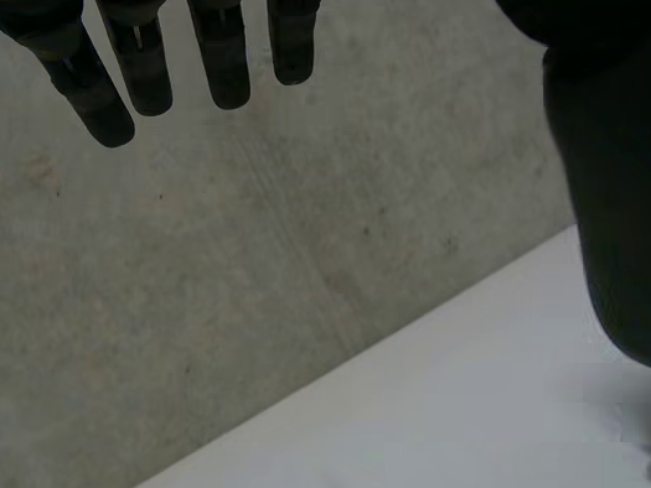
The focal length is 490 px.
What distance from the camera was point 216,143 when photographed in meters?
0.562

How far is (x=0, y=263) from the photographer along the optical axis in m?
0.498

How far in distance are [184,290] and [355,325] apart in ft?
0.713

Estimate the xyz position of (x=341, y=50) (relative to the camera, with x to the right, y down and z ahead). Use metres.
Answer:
(0.019, -0.236, 0.605)

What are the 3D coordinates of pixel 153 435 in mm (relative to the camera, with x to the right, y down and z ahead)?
(-202, 225, 551)

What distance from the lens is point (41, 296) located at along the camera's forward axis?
1.678 ft

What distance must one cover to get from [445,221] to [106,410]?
1.577 ft

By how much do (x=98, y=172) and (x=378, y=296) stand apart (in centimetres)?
36.4

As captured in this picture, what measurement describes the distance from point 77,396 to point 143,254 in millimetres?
177

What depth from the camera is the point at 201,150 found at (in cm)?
55.7

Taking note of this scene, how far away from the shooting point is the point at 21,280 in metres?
0.505

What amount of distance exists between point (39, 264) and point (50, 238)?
0.100ft

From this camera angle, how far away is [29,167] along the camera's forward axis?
50.2 cm

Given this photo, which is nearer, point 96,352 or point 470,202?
point 96,352

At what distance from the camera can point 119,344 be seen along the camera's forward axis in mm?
537

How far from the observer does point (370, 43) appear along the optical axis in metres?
0.617

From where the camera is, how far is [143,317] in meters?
0.544

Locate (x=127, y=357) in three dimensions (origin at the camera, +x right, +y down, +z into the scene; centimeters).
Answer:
(-22.6, 13.0, 54.0)

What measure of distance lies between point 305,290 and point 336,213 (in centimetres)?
10.3

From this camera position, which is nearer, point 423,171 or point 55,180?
point 55,180
